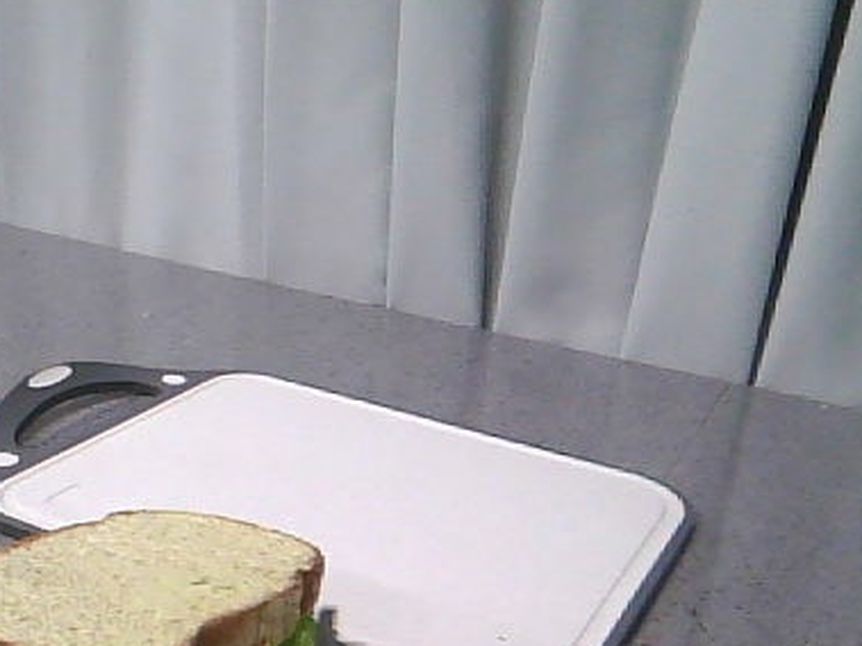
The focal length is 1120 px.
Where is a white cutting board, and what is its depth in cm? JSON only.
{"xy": [494, 567], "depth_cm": 52.1}
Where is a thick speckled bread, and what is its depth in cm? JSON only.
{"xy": [96, 624], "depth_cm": 34.8}
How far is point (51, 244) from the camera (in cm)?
102.1
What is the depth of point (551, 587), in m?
0.506
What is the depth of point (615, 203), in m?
0.802
